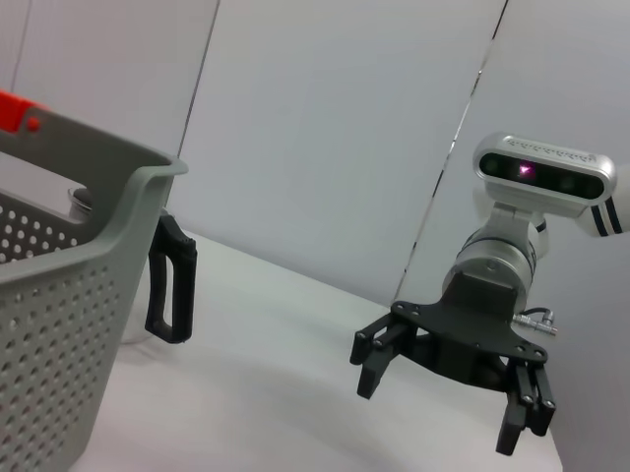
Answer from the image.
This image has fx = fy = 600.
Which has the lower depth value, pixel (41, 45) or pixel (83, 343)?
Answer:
pixel (83, 343)
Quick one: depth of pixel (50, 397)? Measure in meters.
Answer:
0.295 m
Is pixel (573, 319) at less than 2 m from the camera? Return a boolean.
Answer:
true
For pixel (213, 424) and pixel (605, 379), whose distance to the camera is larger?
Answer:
pixel (605, 379)
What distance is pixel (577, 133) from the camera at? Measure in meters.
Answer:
0.813 m
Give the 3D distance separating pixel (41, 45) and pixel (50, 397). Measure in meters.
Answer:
0.430 m
